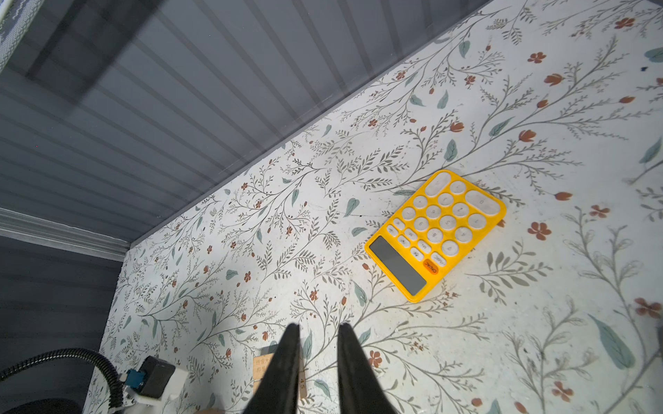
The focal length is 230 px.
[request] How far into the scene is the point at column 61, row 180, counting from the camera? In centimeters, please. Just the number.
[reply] 49.4
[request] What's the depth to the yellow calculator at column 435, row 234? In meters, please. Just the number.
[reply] 0.271
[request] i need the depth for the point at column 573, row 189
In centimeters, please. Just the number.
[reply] 24.1
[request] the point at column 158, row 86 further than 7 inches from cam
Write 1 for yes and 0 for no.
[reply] 1
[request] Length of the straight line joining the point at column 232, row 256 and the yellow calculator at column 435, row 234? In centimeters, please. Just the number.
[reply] 35.9
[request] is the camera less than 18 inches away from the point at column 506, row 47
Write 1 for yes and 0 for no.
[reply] 1
